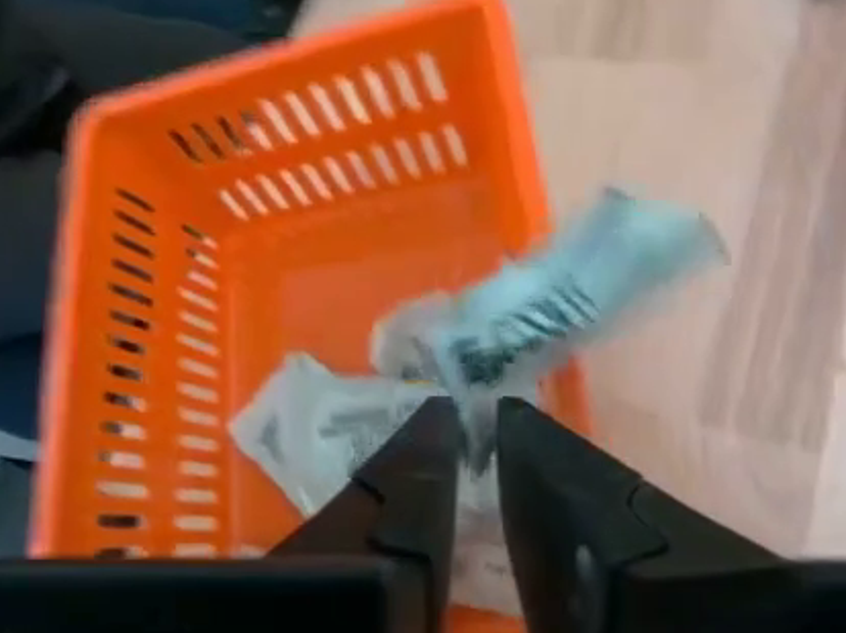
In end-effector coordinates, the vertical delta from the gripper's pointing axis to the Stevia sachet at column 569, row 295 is 2.3 centimetres up.
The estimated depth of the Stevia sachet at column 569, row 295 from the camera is 10.1 centimetres.
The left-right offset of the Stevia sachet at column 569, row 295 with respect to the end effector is 1.4 centimetres right.
